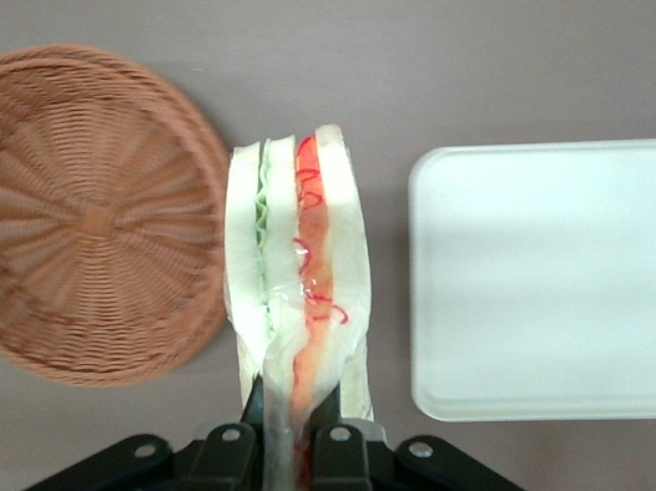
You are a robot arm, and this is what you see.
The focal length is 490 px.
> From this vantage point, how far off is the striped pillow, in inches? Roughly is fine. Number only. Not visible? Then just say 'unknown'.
unknown
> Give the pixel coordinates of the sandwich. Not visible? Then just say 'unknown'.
(297, 297)
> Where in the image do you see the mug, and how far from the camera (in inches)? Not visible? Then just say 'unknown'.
unknown
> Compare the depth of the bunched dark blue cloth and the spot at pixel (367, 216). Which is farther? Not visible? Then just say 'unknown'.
unknown
